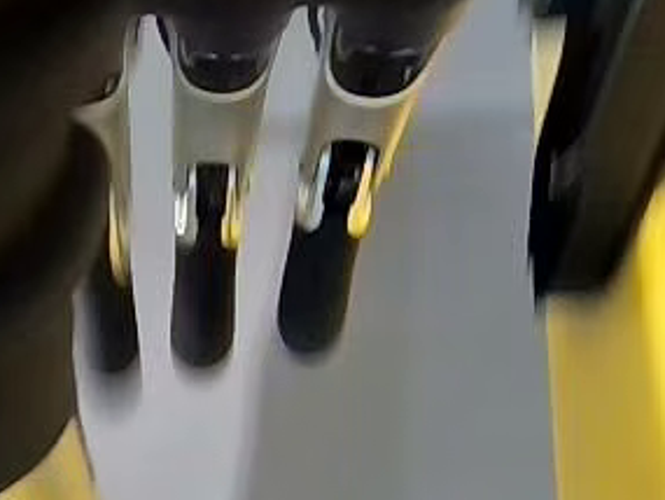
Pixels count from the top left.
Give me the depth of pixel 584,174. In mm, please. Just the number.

353

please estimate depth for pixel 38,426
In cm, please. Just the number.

7.3

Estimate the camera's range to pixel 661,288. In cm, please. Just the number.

32.8

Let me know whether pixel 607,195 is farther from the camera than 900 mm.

no

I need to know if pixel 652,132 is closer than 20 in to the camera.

yes

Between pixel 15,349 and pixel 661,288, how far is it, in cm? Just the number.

30.8

